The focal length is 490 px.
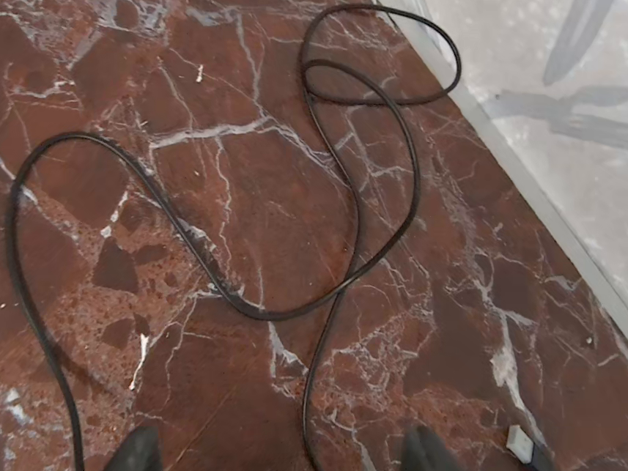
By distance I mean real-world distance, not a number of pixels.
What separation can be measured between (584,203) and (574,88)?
0.096 m

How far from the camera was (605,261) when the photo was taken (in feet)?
1.382

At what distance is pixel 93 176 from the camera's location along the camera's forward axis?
281 millimetres

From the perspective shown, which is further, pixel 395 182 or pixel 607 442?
pixel 607 442

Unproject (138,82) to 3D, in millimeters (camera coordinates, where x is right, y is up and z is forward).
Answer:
(-112, 91, 298)

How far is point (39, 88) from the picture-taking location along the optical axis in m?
0.275

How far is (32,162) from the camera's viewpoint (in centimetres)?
26.9

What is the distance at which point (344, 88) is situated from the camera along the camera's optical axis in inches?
13.90

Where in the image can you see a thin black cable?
[305, 392]

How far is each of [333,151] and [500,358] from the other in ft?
0.582

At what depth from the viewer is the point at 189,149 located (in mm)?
304

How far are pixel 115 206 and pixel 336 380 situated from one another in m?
0.167

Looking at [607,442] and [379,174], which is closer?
[379,174]

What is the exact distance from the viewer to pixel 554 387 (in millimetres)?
383

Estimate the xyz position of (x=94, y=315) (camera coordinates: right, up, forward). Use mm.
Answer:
(-122, -40, 273)

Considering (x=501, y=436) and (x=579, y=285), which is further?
(x=579, y=285)

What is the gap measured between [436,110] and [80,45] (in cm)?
25.8

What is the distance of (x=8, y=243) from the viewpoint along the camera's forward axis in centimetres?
26.0
